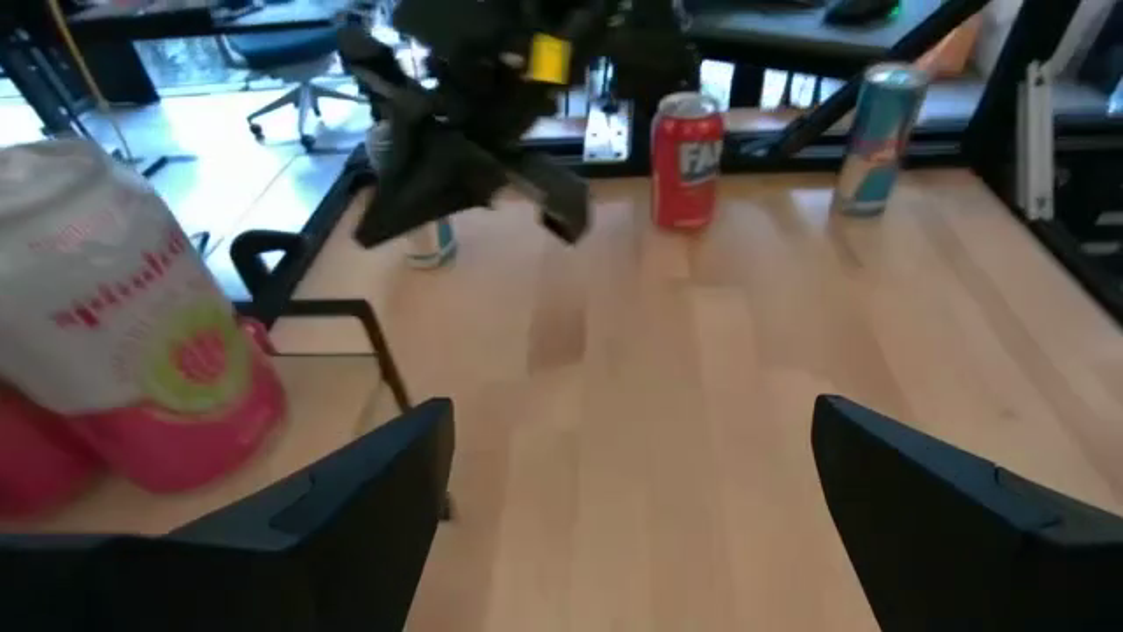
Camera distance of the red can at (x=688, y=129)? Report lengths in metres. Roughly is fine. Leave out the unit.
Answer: 0.50
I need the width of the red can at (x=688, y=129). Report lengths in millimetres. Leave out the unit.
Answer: 63
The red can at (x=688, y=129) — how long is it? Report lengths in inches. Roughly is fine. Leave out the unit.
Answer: 5
